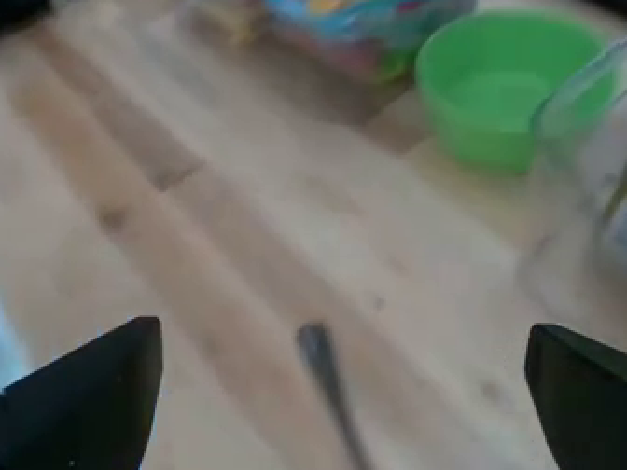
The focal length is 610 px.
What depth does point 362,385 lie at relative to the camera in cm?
31.1

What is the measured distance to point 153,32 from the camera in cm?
52.1

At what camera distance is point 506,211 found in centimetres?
37.1

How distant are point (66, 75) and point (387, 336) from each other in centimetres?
35.1

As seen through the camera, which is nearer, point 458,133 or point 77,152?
point 458,133

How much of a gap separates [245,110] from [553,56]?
21.7cm

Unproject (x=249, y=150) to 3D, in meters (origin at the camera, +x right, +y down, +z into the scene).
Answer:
(-0.045, -0.059, 0.422)

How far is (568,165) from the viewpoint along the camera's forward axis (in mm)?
388

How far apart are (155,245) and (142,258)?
0.012 m

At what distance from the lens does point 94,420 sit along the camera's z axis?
0.077 meters

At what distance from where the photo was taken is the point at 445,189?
1.265 ft

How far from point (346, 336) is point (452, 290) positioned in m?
0.066

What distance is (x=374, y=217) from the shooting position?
1.236ft

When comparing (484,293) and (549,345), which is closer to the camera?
(549,345)

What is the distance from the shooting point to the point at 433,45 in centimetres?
40.4

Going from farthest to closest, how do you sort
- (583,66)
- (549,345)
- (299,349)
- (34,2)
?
(34,2) > (583,66) > (299,349) > (549,345)

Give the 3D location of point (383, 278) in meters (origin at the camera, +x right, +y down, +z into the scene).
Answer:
(0.040, 0.025, 0.349)

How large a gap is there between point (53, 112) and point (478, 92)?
323 mm

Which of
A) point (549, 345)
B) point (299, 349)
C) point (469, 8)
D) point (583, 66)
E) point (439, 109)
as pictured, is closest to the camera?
point (549, 345)

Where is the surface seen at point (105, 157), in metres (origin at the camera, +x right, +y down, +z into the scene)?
(-0.150, -0.056, 0.431)

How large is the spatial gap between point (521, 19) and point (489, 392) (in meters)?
0.256

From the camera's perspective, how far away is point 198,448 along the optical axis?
11.71 inches

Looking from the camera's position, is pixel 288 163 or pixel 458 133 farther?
pixel 288 163
